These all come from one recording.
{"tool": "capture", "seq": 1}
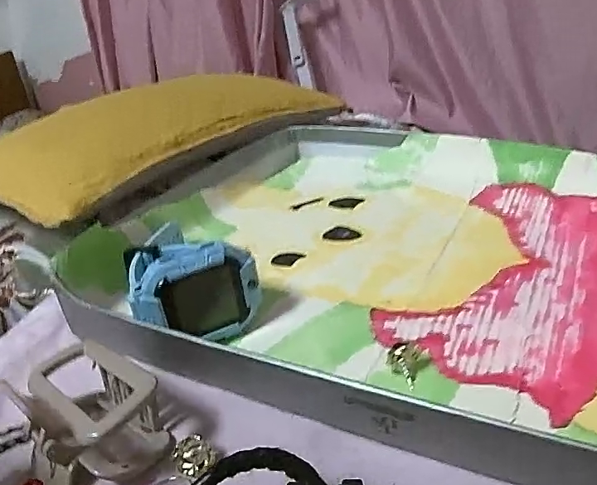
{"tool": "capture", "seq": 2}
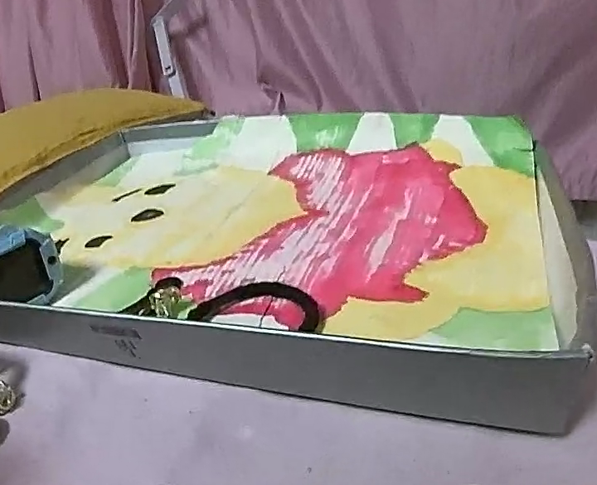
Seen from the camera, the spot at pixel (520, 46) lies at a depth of 1.082m.
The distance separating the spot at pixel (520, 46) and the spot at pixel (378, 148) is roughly 0.953m.
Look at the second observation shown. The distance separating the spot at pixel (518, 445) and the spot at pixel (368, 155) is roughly 0.250m.
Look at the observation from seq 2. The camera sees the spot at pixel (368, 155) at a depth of 0.362m.
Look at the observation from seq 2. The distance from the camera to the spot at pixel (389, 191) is 0.326m.
